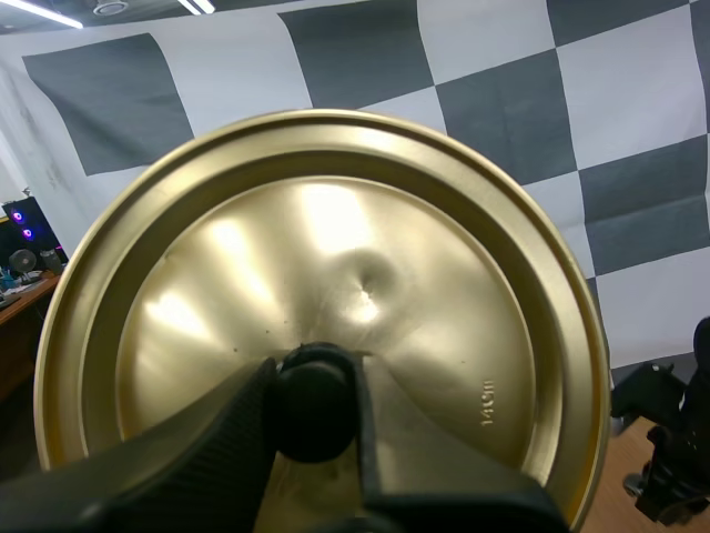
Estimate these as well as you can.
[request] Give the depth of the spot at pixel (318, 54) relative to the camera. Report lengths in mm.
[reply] Roughly 540 millimeters
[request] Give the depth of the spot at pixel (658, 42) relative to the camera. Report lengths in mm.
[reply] Roughly 526 millimeters
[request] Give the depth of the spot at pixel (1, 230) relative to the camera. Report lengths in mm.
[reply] Roughly 3350 millimeters
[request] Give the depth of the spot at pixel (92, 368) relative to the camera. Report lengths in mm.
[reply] Roughly 145 millimeters
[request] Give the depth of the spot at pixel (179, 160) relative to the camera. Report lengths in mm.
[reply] Roughly 146 millimeters
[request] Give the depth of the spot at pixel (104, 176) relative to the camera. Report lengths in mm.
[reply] Roughly 556 millimeters
